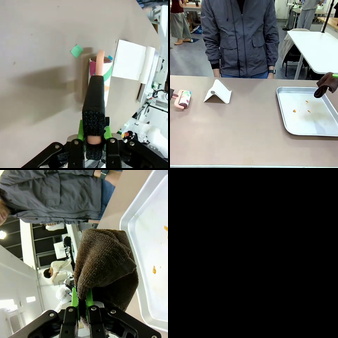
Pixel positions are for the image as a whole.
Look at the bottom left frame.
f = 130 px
From the look of it, the surface at (x=50, y=237) is 5.7 m from the camera.
Between the cloth at (x=105, y=265) and the surface at (x=1, y=236), the lens is nearest to the cloth at (x=105, y=265).
The surface at (x=71, y=202) appears at a camera distance of 0.6 m.
